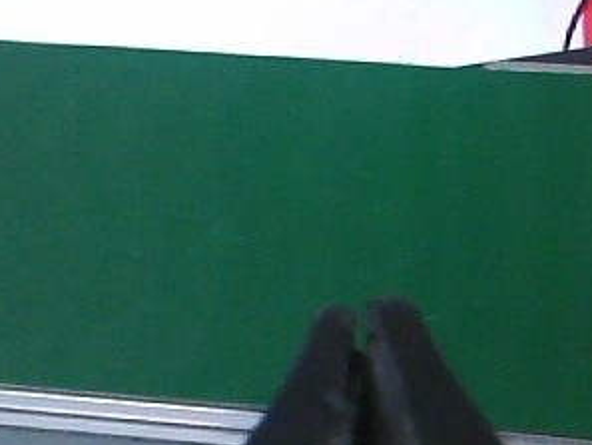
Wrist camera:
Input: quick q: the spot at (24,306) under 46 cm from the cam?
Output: yes
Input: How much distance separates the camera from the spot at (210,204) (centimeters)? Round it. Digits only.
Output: 34
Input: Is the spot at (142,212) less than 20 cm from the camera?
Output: no
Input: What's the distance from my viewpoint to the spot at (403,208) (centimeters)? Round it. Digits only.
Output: 33
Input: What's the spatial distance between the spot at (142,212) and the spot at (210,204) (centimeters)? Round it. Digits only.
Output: 2
